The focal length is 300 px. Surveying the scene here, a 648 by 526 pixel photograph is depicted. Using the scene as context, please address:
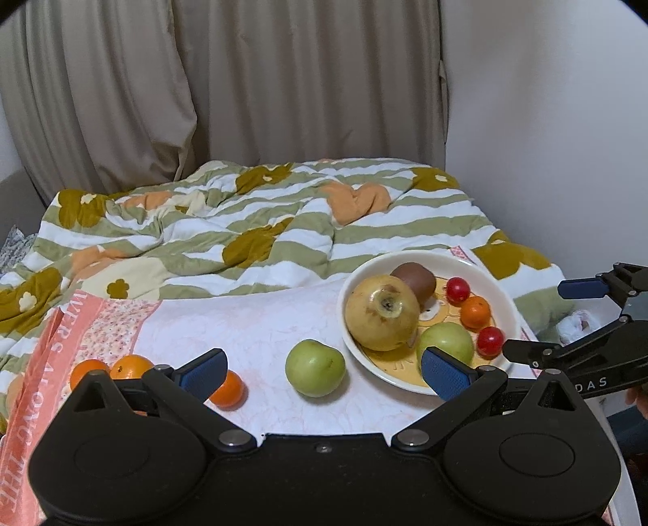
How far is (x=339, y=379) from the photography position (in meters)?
0.256

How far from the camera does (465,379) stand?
10.0 cm

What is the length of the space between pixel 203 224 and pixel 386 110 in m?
1.011

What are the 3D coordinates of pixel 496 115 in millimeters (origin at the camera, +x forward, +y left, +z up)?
(811, -605, 583)

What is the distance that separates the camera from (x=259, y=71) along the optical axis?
3.438 ft

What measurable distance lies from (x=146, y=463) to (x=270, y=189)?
107.8cm

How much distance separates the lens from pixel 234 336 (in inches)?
13.08

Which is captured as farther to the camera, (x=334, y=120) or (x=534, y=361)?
(x=334, y=120)

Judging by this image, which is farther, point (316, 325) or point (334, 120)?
point (334, 120)

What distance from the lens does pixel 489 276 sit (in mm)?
329

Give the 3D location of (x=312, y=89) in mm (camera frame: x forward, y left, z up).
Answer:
(1124, 51, 839)

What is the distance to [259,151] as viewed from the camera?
1.323 meters

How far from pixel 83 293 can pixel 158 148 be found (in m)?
0.989

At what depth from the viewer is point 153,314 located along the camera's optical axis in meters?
0.377

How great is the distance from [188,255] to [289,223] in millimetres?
291

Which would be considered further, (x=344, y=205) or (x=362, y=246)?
(x=344, y=205)

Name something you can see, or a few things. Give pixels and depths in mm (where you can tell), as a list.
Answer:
- small mandarin (227, 389)
- loose green apple (314, 367): 248 mm

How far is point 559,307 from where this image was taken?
0.465m
